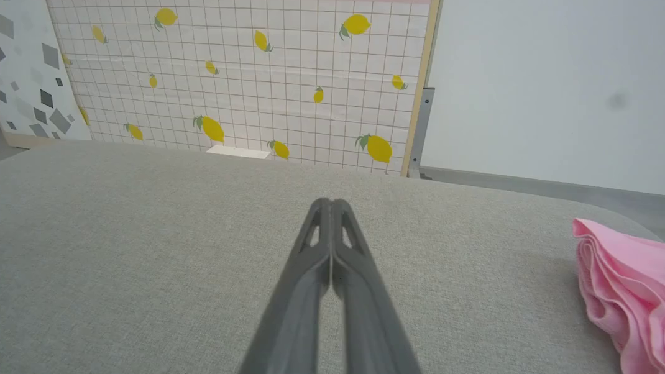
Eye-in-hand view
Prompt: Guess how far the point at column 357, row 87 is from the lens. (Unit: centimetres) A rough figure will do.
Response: 90 centimetres

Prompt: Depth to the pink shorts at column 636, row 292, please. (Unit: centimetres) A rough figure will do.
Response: 24 centimetres

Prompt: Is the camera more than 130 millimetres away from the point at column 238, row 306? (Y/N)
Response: Y

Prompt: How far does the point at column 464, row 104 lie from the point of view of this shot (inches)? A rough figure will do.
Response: 41 inches

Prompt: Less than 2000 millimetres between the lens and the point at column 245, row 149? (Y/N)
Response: Y

